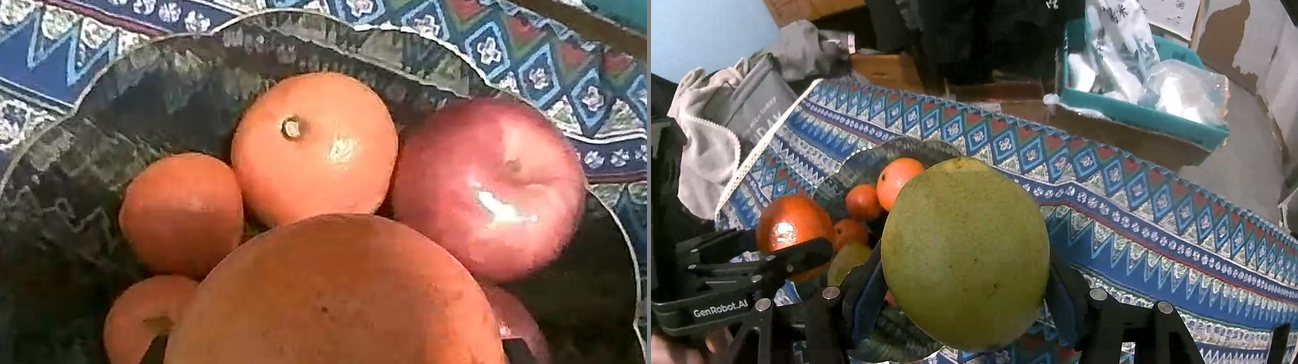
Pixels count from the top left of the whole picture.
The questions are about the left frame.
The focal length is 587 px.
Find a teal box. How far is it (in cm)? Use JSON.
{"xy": [626, 0], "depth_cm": 43.0}
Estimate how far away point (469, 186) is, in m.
0.193
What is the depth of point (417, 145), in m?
0.208
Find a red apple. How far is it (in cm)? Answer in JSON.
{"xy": [488, 190], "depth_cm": 19.3}
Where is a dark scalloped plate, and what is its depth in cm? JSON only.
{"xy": [35, 210], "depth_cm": 20.6}
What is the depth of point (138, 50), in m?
0.238
